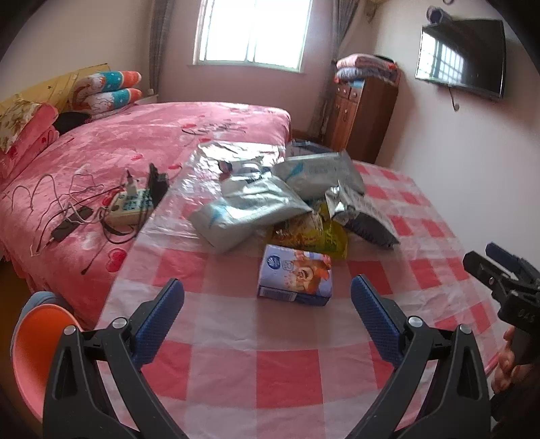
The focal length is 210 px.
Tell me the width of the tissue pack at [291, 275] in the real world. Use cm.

~7.3 centimetres

